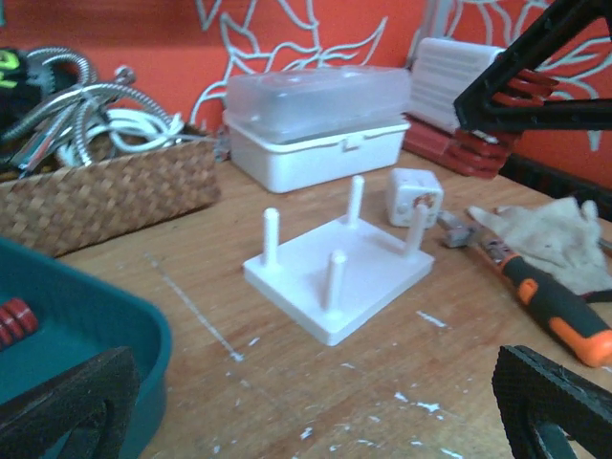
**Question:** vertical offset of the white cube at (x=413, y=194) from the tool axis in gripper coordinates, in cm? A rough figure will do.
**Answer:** 8 down

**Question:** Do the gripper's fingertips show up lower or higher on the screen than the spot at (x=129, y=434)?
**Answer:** Higher

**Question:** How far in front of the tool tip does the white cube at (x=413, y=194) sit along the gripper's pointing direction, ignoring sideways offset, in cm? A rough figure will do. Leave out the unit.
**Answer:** 34

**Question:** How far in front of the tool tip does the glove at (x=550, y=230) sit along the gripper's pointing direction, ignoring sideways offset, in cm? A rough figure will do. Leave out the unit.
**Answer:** 33

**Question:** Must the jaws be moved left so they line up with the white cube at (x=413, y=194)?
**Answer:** No

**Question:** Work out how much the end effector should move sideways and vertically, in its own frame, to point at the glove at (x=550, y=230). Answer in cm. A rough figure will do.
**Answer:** 28 right, then 11 down

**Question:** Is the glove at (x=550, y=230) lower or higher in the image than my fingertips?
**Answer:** Higher

